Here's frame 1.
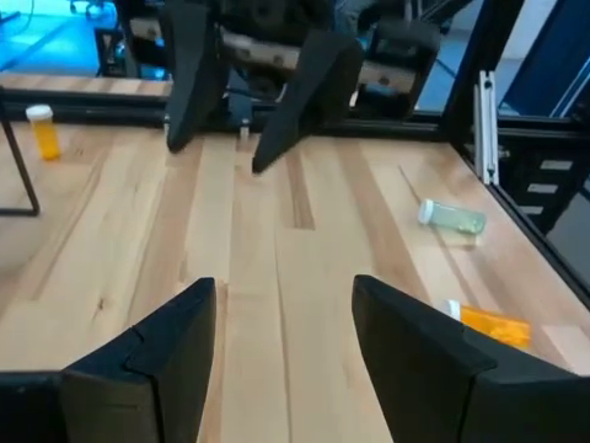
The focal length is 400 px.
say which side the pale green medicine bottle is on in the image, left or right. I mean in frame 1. Right
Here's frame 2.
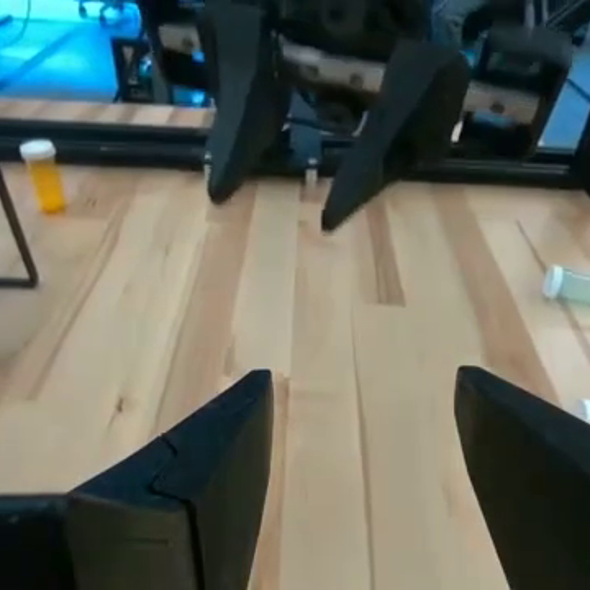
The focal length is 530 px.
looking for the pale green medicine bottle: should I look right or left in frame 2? Right
